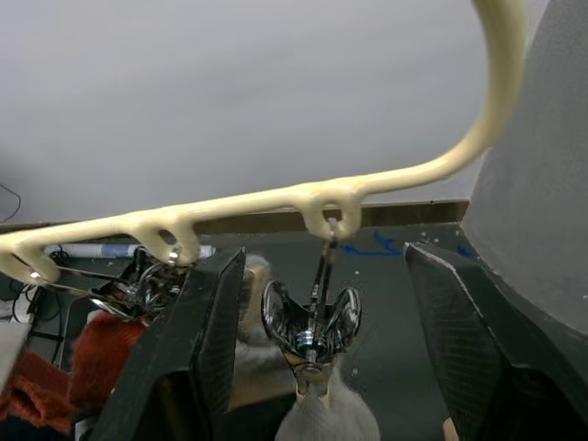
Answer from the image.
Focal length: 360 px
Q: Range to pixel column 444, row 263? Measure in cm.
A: That's 8.4 centimeters.
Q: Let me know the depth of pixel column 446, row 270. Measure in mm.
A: Its depth is about 82 millimeters.
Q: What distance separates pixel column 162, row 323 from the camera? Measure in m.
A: About 0.067 meters.
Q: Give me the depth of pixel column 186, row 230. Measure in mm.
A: The camera is 107 millimeters from pixel column 186, row 230.
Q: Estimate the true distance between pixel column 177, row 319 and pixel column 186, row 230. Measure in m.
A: Straight line: 0.044 meters.
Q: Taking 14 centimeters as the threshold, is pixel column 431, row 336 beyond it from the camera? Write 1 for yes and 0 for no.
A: 0
